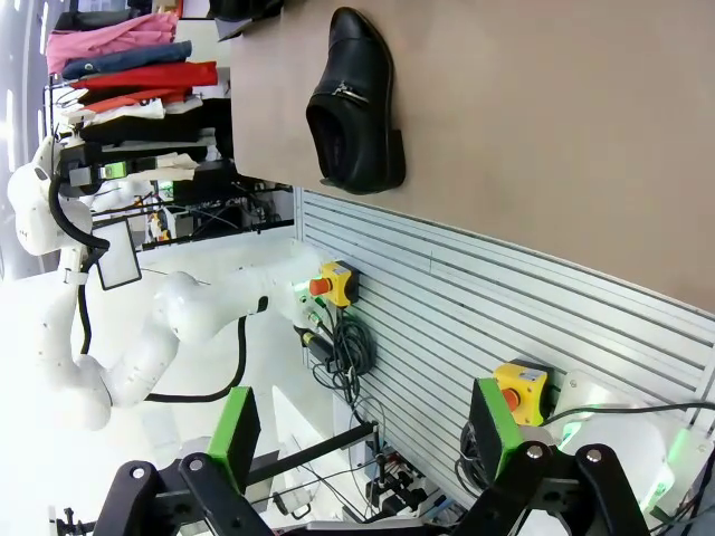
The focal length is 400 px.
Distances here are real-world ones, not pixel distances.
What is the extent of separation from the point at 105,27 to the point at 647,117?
2.173 meters

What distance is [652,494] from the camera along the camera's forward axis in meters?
0.349

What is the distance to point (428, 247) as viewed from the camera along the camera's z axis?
2.297 feet

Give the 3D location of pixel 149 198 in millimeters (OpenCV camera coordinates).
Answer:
(-1644, -617, 2879)

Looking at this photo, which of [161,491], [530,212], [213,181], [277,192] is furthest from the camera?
[277,192]

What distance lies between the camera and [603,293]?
0.444 meters

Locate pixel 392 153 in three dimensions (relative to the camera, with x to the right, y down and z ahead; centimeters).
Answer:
(4.5, -15.2, 48.7)

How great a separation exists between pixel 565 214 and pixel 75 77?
2.015m

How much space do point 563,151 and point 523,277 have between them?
0.257 meters

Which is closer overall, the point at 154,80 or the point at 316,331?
the point at 316,331

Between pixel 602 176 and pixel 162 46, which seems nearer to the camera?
pixel 602 176

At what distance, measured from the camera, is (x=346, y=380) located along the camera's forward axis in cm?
98.7

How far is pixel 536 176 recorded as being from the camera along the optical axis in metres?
0.353

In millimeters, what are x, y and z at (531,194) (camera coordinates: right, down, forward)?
(170, -79, 364)

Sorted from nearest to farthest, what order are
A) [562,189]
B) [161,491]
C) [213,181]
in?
[161,491], [562,189], [213,181]

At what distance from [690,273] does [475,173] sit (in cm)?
24.5

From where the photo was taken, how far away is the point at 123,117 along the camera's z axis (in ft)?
5.196

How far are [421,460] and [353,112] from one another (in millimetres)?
745

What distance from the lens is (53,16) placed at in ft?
6.909

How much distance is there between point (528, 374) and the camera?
0.524 meters

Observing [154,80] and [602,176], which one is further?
[154,80]

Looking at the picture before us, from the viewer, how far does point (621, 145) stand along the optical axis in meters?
0.274

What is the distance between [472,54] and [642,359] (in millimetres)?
411
